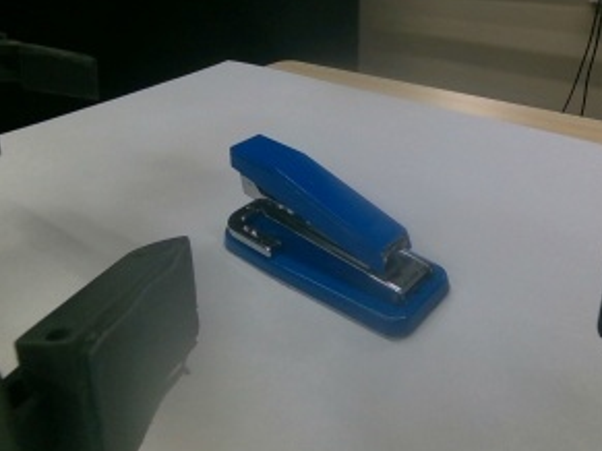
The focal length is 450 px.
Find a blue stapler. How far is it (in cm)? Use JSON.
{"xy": [311, 232], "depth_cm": 24.0}
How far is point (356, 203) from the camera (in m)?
0.224
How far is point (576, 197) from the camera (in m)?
0.297
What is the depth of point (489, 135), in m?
0.379
